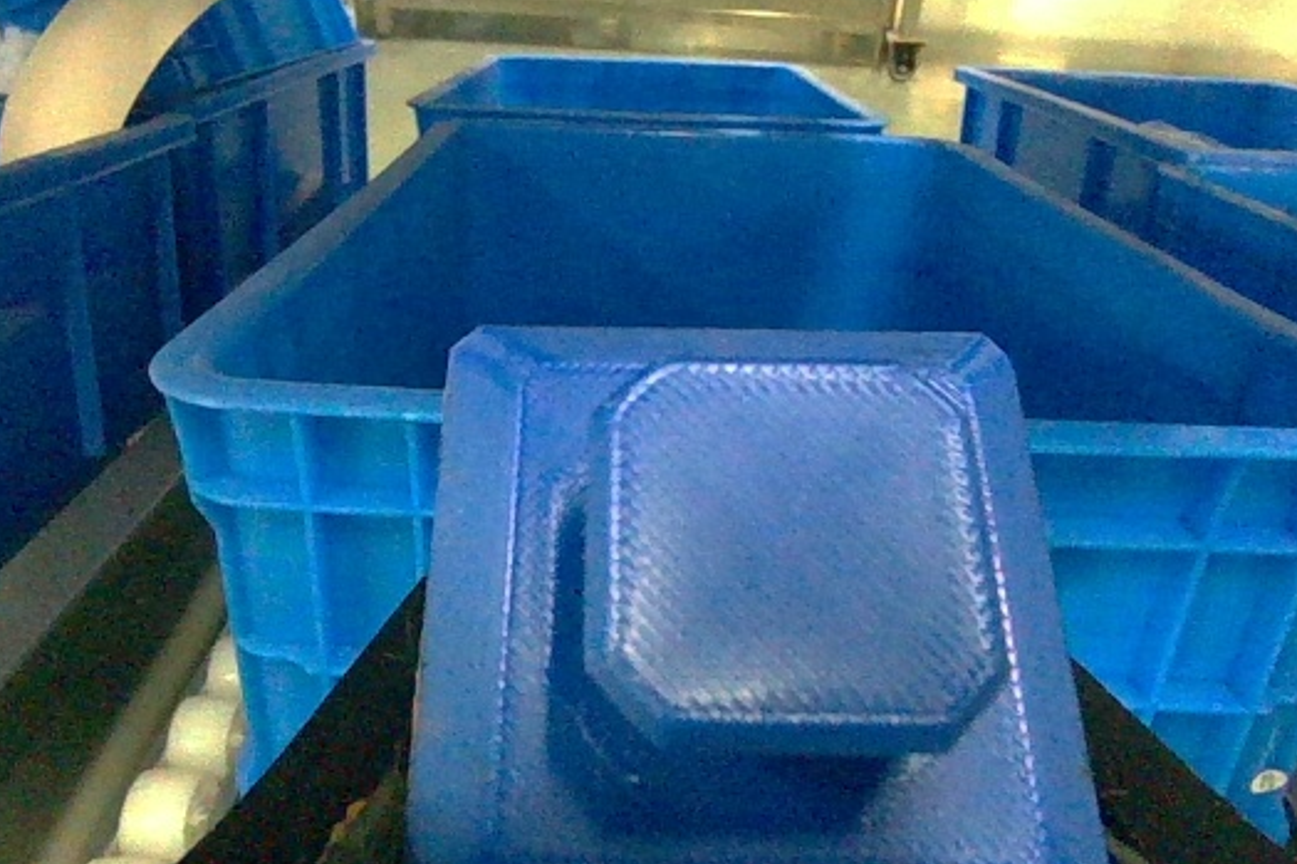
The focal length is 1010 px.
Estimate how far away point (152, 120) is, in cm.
55.6
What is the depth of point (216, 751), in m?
0.35
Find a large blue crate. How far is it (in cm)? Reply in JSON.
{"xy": [691, 85], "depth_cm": 102.6}
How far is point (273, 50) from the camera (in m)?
0.77
